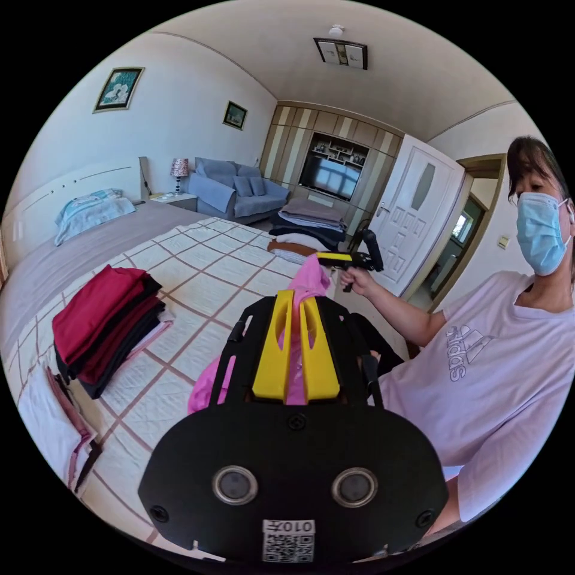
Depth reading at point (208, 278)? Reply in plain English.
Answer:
It's about 62cm away.
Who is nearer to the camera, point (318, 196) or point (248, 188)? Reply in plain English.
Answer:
Should be point (248, 188).
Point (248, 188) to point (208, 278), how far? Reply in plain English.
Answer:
It comes to 285cm.
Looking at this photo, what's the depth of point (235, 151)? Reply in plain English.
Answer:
244cm, roughly.
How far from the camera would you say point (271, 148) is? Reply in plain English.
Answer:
Point (271, 148) sits about 317cm away.
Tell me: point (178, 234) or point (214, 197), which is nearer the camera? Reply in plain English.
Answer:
Point (178, 234) is nearer the lens.
